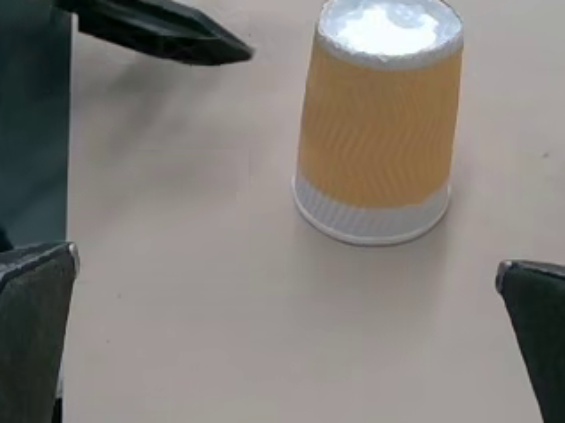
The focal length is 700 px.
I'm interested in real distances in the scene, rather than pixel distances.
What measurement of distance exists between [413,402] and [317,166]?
0.100 meters

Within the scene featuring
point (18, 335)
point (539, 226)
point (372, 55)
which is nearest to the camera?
point (18, 335)

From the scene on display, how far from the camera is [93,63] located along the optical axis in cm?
38.0

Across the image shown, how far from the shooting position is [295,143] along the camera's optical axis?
33.9cm

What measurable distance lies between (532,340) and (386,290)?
0.603 feet

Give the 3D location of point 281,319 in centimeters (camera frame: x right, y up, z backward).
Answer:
(0.0, -4.1, -27.0)

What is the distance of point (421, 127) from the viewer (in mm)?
266

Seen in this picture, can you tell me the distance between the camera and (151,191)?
31.6 cm

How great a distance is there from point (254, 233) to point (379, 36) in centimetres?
9.6

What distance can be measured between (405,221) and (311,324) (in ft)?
0.198

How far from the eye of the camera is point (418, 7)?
26.7 cm

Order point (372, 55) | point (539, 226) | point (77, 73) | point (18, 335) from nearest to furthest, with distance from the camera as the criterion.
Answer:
point (18, 335) < point (372, 55) < point (539, 226) < point (77, 73)

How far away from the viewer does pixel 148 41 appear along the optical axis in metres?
0.330

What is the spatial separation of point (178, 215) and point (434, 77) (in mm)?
121

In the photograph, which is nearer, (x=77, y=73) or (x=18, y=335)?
(x=18, y=335)

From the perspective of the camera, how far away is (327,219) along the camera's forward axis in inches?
11.75

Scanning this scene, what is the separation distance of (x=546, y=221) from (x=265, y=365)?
0.451 ft

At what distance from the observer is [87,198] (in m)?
0.312

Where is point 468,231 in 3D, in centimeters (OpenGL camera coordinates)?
(7.8, -0.9, -30.2)

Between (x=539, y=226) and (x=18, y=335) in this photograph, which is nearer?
(x=18, y=335)

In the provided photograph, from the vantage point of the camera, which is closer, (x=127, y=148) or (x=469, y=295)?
(x=469, y=295)

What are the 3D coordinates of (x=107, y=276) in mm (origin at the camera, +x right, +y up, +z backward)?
(-71, -26, -282)

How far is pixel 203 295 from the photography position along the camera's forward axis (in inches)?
10.91
